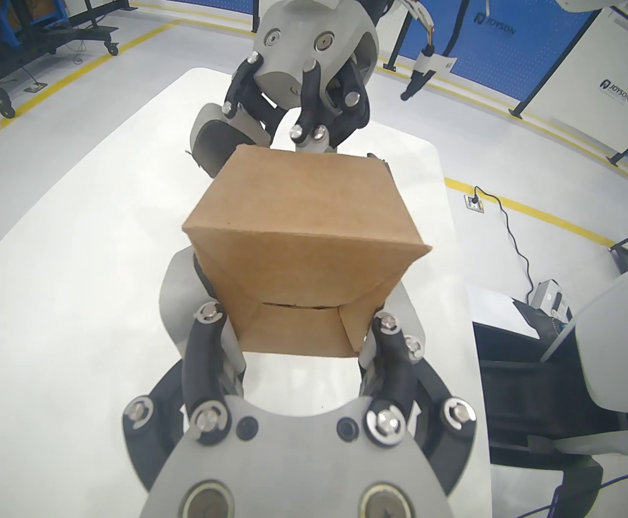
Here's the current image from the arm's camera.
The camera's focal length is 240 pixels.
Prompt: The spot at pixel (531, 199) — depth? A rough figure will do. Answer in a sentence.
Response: The range from the camera to the spot at pixel (531, 199) is 63 in.

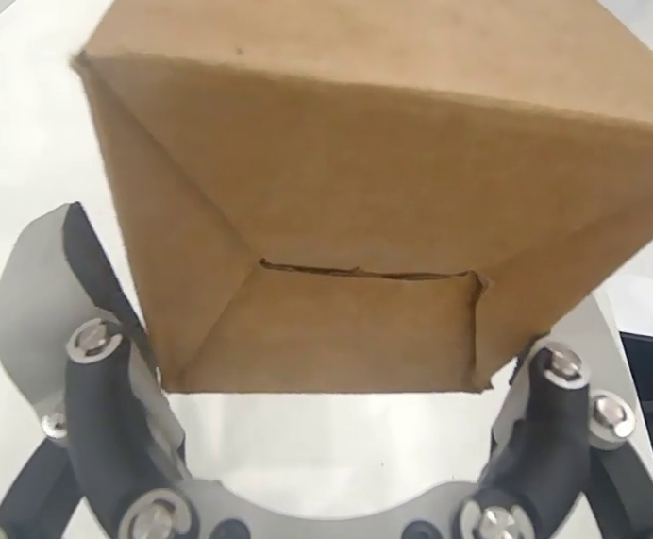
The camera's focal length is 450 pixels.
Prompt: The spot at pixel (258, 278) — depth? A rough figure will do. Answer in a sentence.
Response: The range from the camera to the spot at pixel (258, 278) is 3 in.

